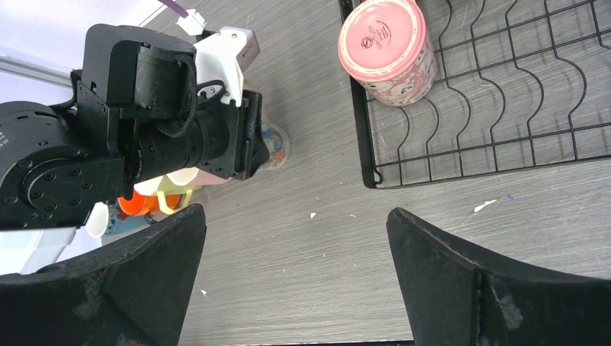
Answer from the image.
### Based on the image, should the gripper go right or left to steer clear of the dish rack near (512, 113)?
left

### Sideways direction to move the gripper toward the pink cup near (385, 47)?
right

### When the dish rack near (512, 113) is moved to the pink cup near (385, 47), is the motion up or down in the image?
up

